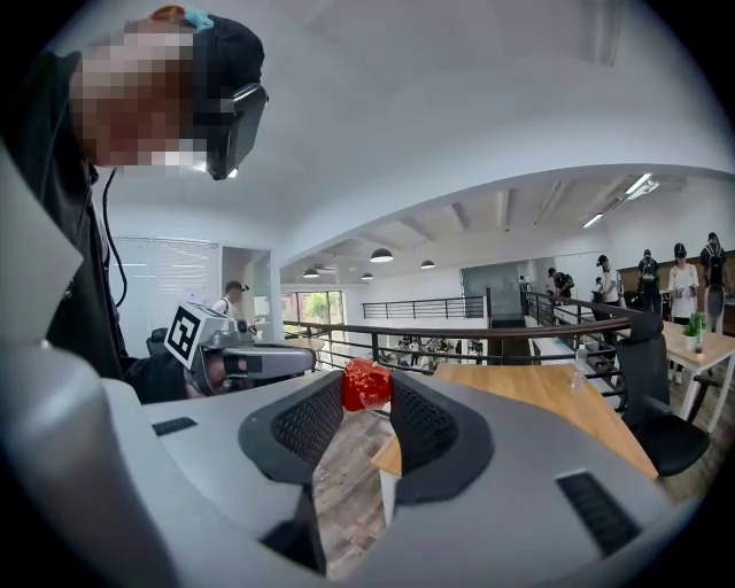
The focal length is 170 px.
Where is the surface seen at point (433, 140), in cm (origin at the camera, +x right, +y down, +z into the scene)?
(54.0, -123.3, 110.9)

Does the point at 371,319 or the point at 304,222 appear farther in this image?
the point at 371,319

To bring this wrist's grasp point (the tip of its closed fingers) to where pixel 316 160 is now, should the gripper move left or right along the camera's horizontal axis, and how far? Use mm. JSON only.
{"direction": "left", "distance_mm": 695}

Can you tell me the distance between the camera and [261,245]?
2353mm

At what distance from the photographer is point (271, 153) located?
5.642 feet

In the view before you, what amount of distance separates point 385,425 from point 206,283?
262.1cm

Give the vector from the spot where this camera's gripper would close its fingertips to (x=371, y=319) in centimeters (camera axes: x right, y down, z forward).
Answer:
(17.4, 118.1, 721.8)

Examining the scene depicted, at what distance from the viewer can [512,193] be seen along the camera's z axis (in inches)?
106.50

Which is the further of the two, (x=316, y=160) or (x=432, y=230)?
(x=432, y=230)

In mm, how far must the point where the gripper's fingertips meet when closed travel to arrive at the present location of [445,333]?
1297

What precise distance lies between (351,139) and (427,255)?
4.60 m

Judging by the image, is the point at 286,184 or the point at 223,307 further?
the point at 286,184

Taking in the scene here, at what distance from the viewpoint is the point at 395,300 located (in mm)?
6644

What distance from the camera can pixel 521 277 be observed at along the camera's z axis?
422.5 centimetres

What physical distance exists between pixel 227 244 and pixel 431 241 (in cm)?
537.6

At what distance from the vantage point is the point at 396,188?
1.34m

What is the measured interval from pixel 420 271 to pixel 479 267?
1970mm

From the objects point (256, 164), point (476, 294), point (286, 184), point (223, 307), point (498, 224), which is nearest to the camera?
point (223, 307)

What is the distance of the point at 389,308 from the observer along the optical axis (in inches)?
268.19

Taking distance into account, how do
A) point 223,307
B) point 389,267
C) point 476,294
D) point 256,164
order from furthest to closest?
point 389,267 → point 476,294 → point 256,164 → point 223,307

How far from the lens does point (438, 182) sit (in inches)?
43.71

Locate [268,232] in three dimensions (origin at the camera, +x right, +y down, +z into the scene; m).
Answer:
(-1.565, -0.921, 2.445)

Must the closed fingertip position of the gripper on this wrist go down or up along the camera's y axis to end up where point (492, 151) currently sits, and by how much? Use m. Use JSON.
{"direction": "up", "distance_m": 1.008}

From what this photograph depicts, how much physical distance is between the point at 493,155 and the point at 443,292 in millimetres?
5123

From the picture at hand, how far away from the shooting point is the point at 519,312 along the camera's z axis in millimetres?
4307

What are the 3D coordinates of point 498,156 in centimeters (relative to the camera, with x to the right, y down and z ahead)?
(87.3, -89.3, 81.4)

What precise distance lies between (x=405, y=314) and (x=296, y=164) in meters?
5.67
